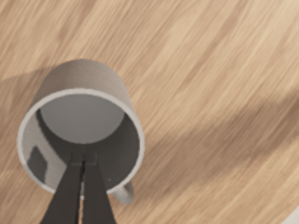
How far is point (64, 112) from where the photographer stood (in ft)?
0.793

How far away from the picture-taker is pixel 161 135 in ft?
0.899

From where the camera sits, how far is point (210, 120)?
278mm

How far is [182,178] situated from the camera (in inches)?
11.82

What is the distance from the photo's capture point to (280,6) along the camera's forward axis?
248 mm

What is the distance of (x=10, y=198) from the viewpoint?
0.271 metres

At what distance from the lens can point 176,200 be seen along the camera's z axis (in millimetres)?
311
